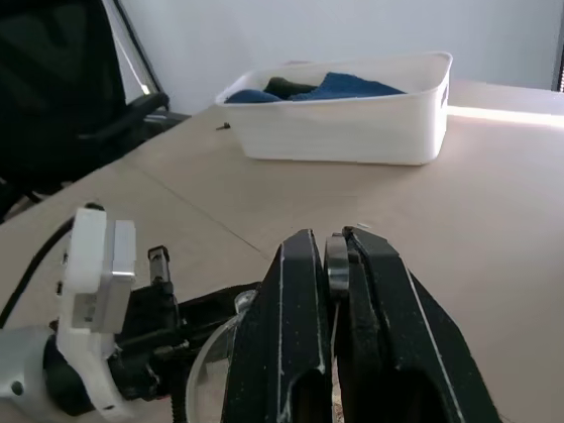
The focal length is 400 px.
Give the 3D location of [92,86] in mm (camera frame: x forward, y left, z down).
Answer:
(1026, 488, -322)

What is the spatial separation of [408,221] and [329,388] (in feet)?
1.090

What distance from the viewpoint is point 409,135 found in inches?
15.98

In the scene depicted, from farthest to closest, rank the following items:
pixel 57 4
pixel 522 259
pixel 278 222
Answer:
1. pixel 57 4
2. pixel 278 222
3. pixel 522 259

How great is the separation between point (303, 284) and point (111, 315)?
0.138 metres

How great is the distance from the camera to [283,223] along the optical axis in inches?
16.67

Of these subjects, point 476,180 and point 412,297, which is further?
point 476,180

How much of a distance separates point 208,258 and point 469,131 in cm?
32.6

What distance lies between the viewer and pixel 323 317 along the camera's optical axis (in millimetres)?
63

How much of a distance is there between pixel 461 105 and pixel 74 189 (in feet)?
1.921

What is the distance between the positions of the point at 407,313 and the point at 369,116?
0.366 meters

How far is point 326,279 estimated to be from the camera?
73 millimetres

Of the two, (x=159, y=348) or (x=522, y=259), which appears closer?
(x=159, y=348)

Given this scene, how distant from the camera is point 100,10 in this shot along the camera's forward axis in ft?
3.094

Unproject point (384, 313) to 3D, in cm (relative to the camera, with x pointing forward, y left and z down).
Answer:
(6.3, -1.6, 1.6)

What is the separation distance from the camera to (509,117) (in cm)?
44.5

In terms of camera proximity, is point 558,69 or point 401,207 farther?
point 558,69

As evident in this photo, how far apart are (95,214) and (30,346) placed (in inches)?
3.37

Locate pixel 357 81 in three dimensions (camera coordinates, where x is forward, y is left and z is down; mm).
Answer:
(470, -89, -154)

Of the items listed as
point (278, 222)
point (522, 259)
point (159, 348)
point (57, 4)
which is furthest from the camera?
point (57, 4)

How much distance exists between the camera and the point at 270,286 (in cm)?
7.0

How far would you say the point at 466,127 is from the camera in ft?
1.513

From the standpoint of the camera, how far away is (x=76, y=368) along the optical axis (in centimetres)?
19.0
